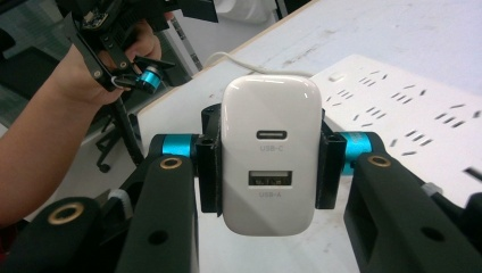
Drawing a vertical divider line midway between the white charger and the power strip, which side of it is the power strip on, right or left?
A: left
B: right
Answer: B
To reach the white charger starting at the power strip, which would be the wrong way to move in the image, right or left?
A: right
B: left
Answer: A
Suppose a laser rangefinder on the camera measures both. Which reflection returns sooner, the white charger or the power strip?
A: the power strip
B: the white charger
Answer: B
